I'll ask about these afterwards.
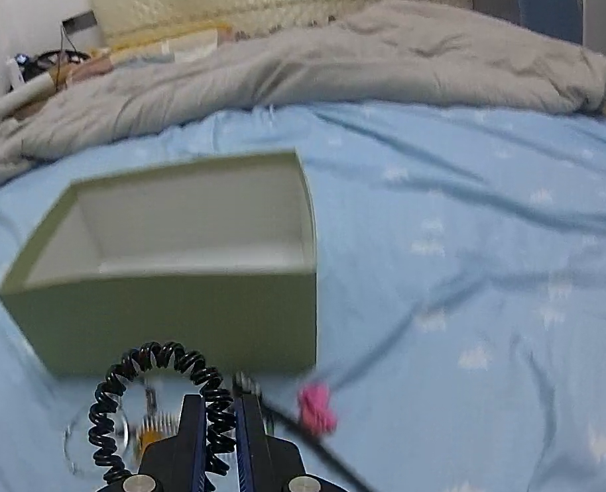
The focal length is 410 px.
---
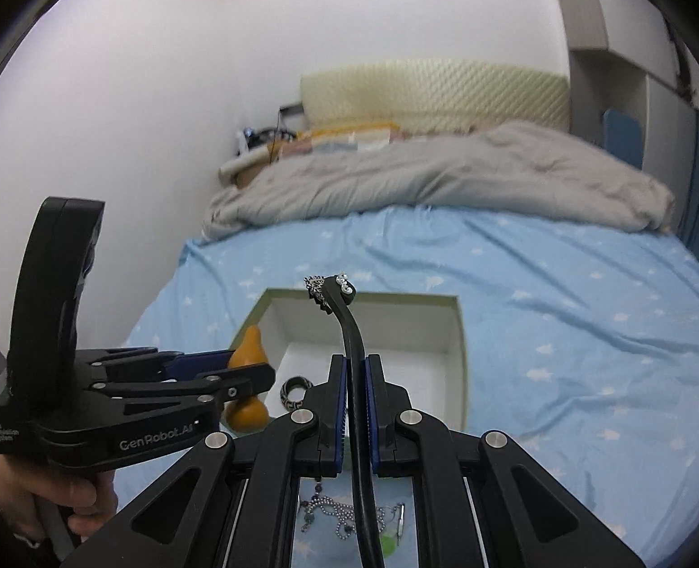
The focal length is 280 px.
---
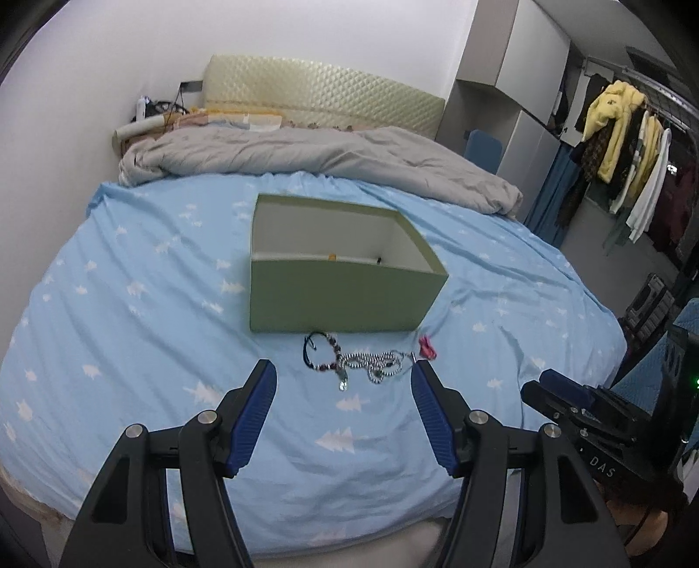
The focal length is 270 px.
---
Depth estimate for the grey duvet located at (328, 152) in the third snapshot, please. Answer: About 78.4 centimeters
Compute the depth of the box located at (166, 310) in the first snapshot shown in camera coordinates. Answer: About 26.7 centimeters
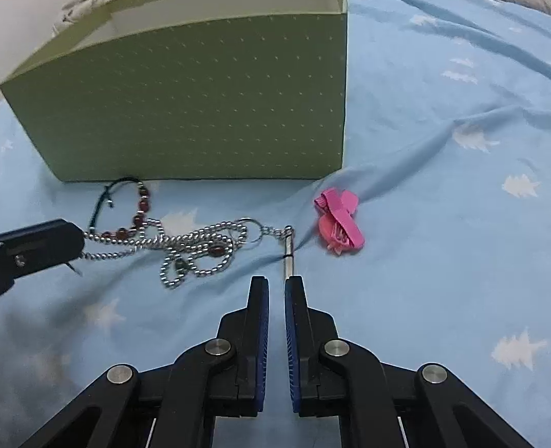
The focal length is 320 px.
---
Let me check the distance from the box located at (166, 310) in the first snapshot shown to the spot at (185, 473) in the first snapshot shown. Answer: About 20.2 centimeters
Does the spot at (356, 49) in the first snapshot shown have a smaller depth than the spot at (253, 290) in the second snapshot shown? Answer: No
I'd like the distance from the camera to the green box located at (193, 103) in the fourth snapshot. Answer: About 16.3 centimeters
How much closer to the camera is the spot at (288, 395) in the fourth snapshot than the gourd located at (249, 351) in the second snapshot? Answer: 5.4 centimeters
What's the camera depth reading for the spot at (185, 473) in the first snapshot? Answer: About 7.7 centimeters
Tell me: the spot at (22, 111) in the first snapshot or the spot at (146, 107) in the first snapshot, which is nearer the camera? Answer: The spot at (146, 107) in the first snapshot
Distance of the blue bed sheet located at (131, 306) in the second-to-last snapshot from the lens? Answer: About 28.9 centimeters
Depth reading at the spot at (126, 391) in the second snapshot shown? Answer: About 8.2 centimeters
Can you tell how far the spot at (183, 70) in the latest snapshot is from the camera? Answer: About 14.6 centimeters
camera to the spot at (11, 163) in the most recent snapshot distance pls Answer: About 27.6 centimeters
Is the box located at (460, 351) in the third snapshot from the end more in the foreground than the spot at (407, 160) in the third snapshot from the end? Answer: Yes
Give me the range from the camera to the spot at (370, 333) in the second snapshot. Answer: About 36.5 centimeters
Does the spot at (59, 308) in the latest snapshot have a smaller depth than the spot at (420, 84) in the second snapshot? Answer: Yes
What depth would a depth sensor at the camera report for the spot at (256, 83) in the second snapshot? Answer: About 149.8 centimeters
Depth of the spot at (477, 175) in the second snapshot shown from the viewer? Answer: About 62.9 centimeters
